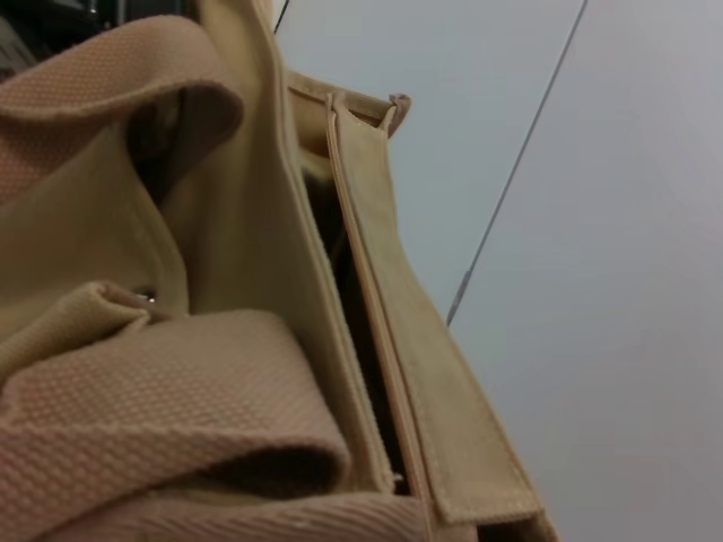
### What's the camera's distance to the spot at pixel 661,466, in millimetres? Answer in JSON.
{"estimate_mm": 506}

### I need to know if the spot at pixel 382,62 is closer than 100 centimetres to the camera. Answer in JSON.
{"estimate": true}

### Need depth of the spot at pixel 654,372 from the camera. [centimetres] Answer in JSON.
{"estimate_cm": 51.7}

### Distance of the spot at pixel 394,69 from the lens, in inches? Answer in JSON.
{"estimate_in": 27.5}

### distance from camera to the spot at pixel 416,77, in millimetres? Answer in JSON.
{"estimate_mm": 678}

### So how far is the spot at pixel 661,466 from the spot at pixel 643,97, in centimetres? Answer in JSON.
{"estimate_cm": 28.5}

